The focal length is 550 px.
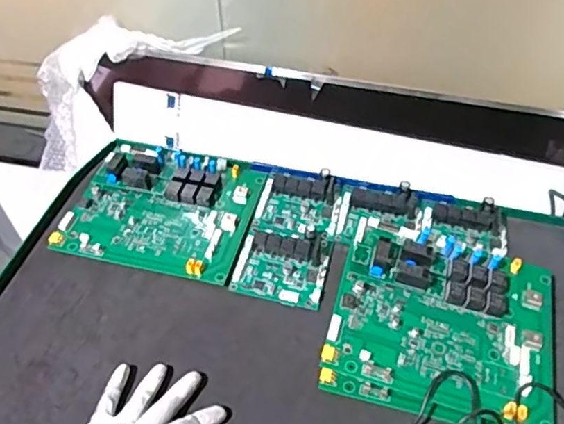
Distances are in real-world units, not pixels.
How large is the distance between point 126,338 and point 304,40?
0.62 m

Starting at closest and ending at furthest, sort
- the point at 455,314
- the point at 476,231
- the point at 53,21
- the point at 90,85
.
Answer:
the point at 455,314 < the point at 476,231 < the point at 90,85 < the point at 53,21

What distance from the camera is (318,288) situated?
57.7 cm

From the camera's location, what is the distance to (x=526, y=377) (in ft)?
1.61

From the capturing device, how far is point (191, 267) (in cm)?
58.7

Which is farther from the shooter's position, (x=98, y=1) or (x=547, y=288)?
(x=98, y=1)

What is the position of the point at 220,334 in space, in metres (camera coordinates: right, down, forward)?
(-0.061, 0.121, 0.547)

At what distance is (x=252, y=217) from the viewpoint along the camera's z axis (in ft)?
2.09

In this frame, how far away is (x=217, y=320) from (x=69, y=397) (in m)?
0.15

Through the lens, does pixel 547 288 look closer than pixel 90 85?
Yes

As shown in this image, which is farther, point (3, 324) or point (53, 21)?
point (53, 21)

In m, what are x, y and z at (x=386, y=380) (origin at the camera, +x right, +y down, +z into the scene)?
(0.090, 0.144, 0.476)

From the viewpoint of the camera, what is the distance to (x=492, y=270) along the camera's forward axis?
21.56 inches

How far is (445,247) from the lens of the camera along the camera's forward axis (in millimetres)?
569

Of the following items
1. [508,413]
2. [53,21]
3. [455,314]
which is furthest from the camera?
[53,21]

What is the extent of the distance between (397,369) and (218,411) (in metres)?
0.16

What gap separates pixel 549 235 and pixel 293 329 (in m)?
0.32

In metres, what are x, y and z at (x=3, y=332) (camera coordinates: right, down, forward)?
(-0.274, 0.118, 0.545)

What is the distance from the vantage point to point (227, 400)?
0.50 m

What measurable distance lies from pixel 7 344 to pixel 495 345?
0.46 meters

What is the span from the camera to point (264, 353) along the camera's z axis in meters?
0.53

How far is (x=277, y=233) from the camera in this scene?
0.62 m

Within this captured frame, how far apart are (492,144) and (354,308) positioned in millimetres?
634
